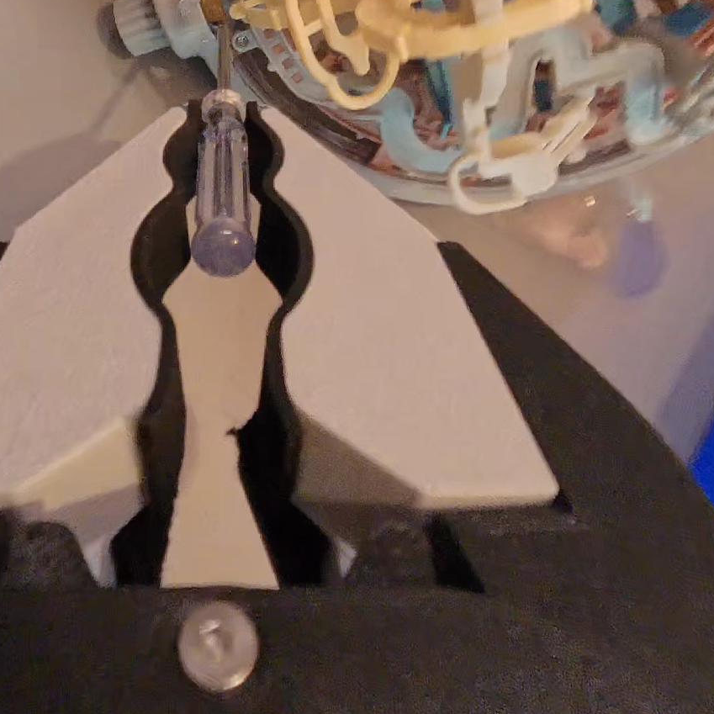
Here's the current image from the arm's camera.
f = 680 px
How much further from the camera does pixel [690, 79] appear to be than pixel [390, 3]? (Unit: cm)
Just about 5.5 centimetres.

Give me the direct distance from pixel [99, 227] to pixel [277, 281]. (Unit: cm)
roughly 3.2 centimetres

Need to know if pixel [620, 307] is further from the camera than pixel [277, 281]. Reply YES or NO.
YES.

